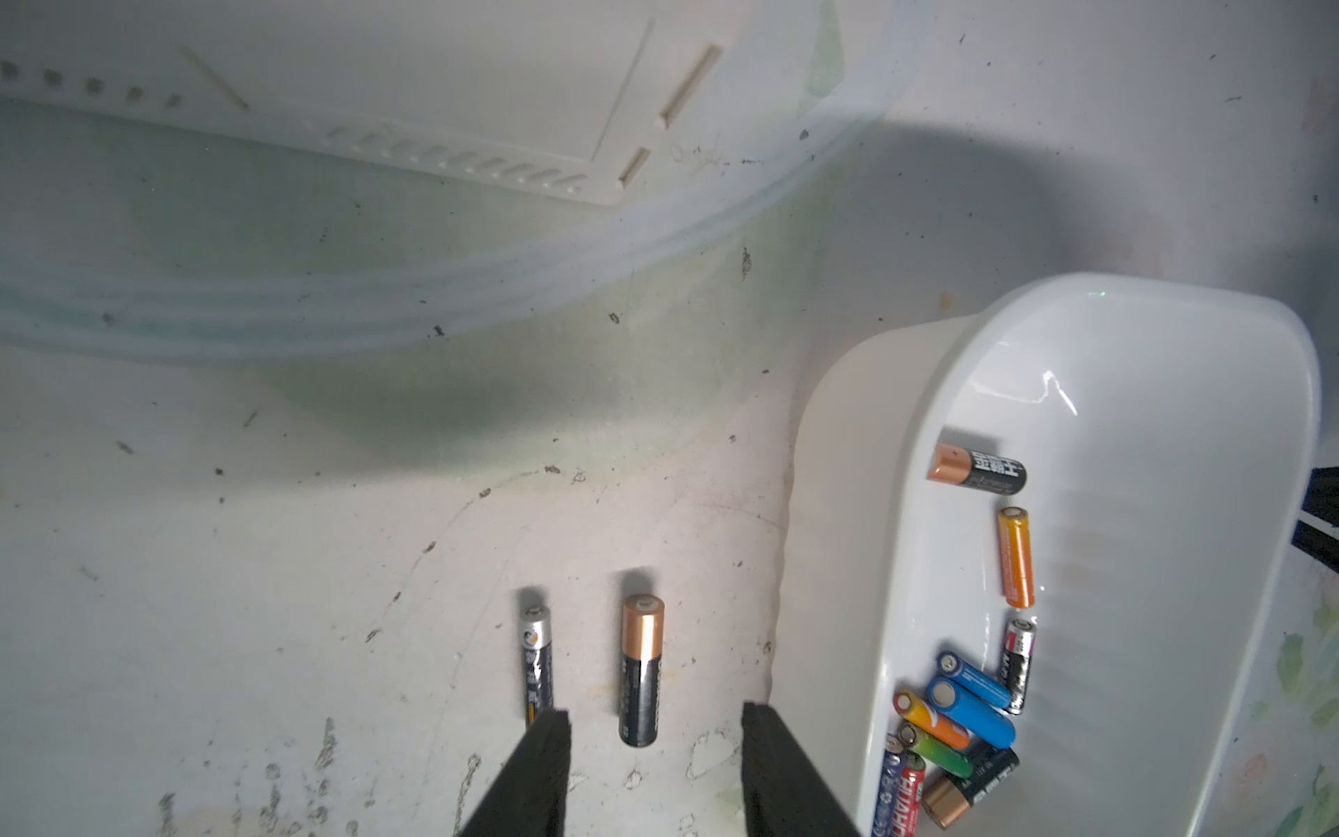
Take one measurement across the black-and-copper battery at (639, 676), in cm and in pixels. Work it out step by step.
Real size ≈ 5.1 cm
Edge pixels: (636, 747), (644, 594)
Apparent size = √((644 - 636)² + (747 - 594)²) = 153 px
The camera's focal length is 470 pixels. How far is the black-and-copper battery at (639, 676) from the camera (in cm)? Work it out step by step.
Distance = focal length × real size / apparent size = 470 × 5.1 / 153 = 15.7 cm
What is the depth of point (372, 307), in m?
0.127
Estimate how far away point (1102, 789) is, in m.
0.196
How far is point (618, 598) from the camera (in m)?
0.164
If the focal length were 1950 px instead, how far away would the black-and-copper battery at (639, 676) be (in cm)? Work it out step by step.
Distance = focal length × real size / apparent size = 1950 × 5.1 / 153 = 65.0 cm
